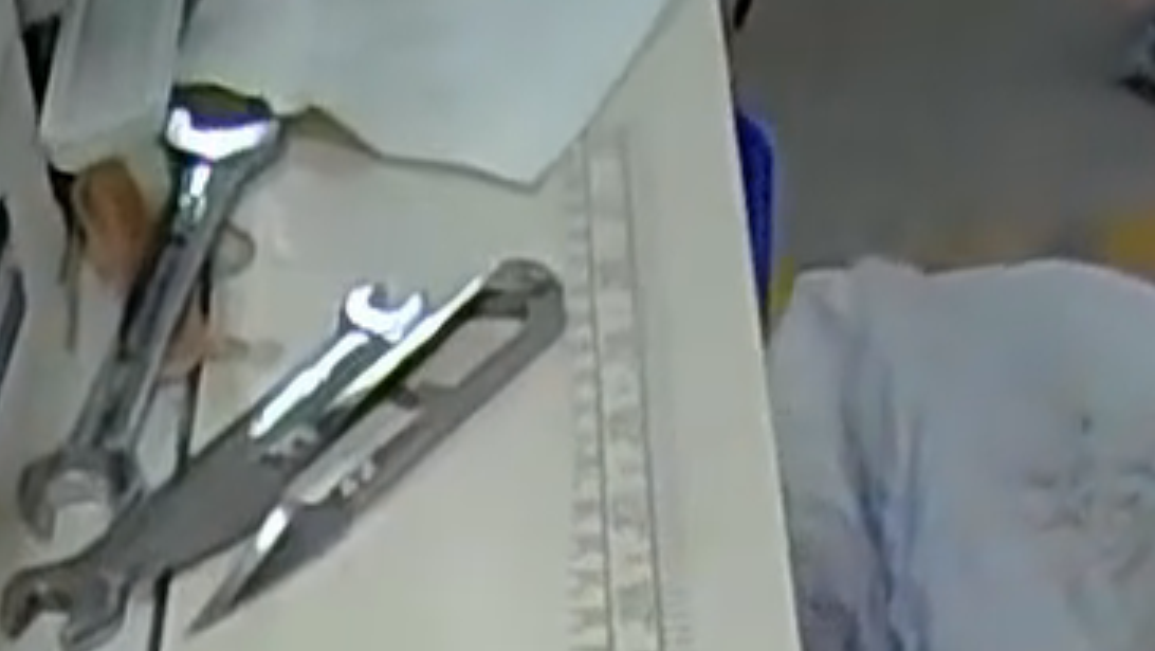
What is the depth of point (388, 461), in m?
0.474
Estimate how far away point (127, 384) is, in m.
0.507
